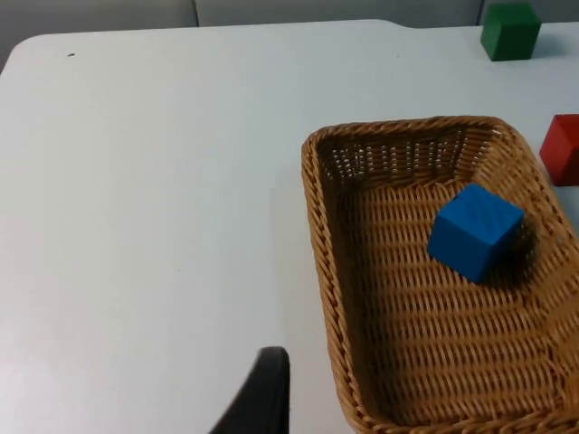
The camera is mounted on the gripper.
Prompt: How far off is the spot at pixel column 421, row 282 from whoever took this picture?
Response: 18.5 in.

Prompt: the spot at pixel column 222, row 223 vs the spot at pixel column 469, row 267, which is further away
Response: The spot at pixel column 222, row 223.

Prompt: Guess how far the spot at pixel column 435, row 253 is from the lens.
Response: 18.7 in.

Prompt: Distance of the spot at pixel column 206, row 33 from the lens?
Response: 29.8 in.

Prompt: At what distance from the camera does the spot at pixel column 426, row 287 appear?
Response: 18.3 in.

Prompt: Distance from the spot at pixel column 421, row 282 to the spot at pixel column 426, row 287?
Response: 0.3 in.

